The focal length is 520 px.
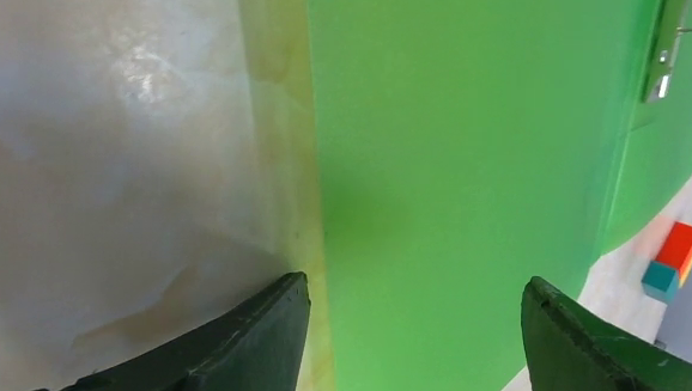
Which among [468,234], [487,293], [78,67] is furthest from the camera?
[487,293]

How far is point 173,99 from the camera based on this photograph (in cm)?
11.3

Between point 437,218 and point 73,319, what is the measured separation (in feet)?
0.398

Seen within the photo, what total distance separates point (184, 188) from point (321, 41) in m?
0.049

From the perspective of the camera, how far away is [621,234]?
0.366 m

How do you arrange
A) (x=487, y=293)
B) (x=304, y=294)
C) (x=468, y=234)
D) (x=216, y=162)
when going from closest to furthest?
(x=216, y=162) < (x=304, y=294) < (x=468, y=234) < (x=487, y=293)

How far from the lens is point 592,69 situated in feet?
0.799

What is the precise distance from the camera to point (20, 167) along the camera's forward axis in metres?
0.099

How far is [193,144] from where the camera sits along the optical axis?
11.9 centimetres

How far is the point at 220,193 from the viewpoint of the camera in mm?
128

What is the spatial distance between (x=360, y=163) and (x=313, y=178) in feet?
0.058

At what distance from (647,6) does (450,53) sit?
170 millimetres

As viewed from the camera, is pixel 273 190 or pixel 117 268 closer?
pixel 117 268

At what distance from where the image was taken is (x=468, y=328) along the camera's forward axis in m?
0.239

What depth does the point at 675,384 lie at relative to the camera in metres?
0.067

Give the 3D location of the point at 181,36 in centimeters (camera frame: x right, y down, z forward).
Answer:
(-3.3, -3.2, 11.1)

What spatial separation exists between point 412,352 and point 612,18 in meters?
0.185

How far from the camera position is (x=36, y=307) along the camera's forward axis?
10.8cm

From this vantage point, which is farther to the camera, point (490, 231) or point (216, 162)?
point (490, 231)

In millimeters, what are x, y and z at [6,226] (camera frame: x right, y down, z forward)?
(-61, 6, 100)

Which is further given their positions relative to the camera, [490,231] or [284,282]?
[490,231]

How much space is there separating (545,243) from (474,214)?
0.275 feet

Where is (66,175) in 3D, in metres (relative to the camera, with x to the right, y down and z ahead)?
(-0.052, -0.004, 0.104)
